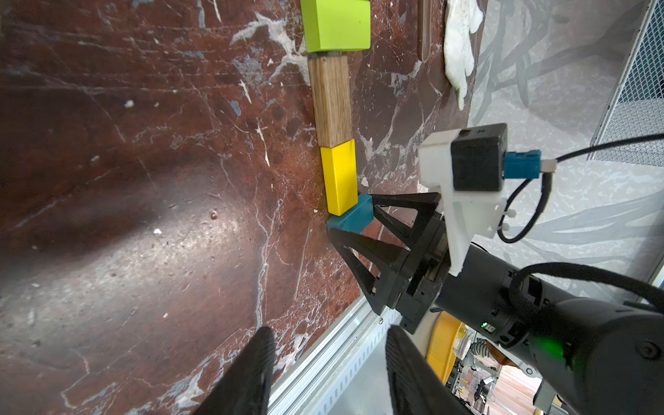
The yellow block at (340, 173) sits 5 in from the gripper's fingertips.
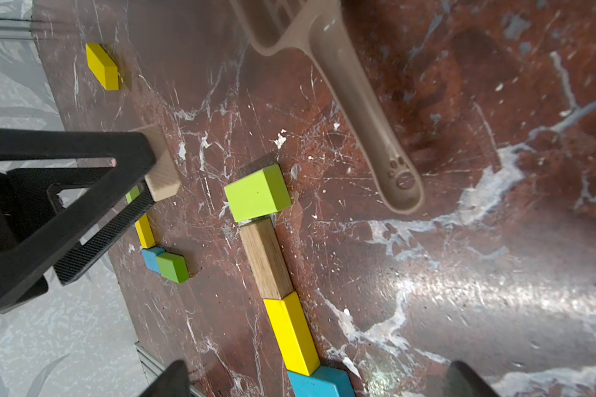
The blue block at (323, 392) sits 7 in from the gripper's fingertips.
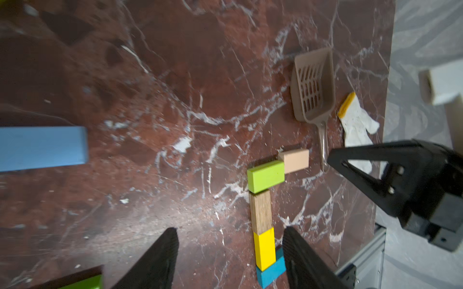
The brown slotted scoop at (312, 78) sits 11 in from the gripper's fingertips.
